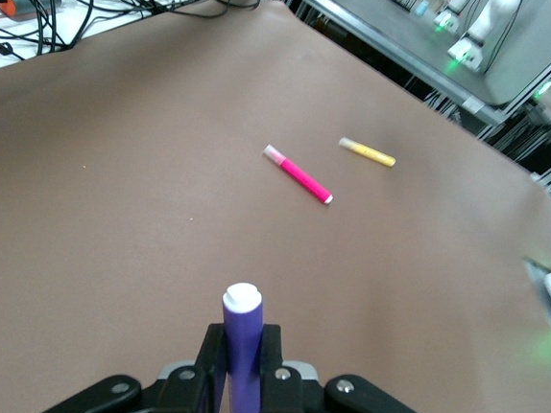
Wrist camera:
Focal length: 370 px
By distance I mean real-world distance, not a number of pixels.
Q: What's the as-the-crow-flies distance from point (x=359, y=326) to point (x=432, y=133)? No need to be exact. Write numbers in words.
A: Six hundred eighty-eight millimetres
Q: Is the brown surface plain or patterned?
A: The brown surface is mostly plain, with a few tiny specks.
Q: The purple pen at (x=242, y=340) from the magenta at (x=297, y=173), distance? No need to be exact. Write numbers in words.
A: Four hundred twenty-seven millimetres
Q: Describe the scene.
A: A black gripper holds a purple marker with a white end above a brown surface. A pink marker and a yellow marker lie on the surface. Black cables and white robotic equipment are visible in the background.
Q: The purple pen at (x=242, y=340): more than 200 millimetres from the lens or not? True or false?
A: False
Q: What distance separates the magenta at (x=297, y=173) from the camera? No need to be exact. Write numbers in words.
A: Five hundred fifty-six millimetres
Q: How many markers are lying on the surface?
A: Two markers are lying on the surface.
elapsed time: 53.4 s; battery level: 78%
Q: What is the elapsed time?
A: 53.4 s
